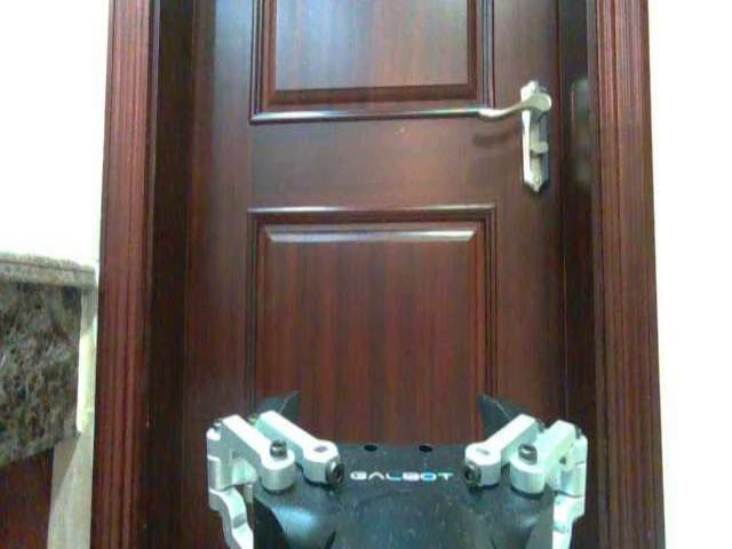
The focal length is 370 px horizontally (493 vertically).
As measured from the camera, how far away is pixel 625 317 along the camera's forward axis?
0.506 meters

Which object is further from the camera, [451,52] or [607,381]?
[451,52]

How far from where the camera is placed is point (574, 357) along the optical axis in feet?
1.899

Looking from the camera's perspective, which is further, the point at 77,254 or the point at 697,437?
the point at 77,254

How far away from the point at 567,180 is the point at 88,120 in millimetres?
790

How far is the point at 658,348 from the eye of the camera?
49.3 cm

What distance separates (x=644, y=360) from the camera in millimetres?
497

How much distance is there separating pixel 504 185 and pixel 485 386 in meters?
0.260

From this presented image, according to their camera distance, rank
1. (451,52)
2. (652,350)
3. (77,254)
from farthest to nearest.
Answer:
1. (451,52)
2. (77,254)
3. (652,350)

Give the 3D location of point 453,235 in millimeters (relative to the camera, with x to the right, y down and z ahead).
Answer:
(138, -55, 642)

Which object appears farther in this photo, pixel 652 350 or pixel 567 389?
pixel 567 389

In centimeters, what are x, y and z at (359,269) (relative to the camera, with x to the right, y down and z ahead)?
(-2.6, -1.0, 65.1)

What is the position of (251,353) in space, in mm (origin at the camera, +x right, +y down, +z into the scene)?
(-220, 103, 653)

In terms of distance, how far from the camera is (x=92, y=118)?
0.588 m

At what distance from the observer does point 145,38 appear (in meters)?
0.580

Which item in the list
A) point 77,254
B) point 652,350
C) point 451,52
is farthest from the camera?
point 451,52

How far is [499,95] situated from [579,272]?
0.876 feet

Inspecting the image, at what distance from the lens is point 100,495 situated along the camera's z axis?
21.06 inches

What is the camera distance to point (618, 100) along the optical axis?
52.5 centimetres

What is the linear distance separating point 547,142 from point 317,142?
40.2cm

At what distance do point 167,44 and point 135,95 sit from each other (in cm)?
9.0

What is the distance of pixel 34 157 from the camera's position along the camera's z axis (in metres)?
0.584

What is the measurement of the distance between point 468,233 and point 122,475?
61.5cm
